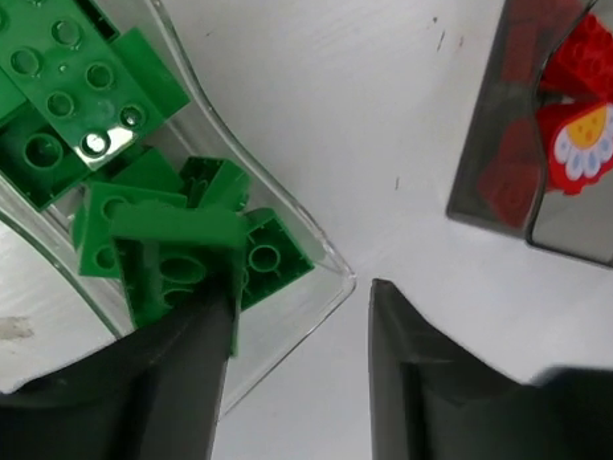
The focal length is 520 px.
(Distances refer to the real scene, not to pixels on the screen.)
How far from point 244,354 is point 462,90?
189mm

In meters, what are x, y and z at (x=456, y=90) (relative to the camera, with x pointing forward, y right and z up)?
(0.293, 0.085, 0.078)

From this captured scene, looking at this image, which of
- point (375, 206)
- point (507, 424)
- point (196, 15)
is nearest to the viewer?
point (507, 424)

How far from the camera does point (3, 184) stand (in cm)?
20.2

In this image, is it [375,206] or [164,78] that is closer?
[164,78]

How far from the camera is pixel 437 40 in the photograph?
0.281m

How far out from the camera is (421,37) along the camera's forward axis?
277mm

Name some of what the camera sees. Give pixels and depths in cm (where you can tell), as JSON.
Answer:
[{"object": "clear bin", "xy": [323, 267]}, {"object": "green brick", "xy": [166, 243], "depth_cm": 12.6}]

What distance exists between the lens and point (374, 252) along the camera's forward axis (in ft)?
0.944

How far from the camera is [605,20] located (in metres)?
0.318

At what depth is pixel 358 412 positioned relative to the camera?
30.4 centimetres

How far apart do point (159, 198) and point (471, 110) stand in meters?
0.200

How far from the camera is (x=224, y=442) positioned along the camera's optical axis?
0.267 m

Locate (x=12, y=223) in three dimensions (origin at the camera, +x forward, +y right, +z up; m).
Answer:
(0.206, -0.117, 0.003)

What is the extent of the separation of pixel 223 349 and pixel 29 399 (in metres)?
0.082

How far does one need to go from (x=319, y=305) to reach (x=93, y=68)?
0.532 ft

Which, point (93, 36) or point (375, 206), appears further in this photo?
point (375, 206)

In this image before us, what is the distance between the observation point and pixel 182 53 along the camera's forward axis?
8.81 inches
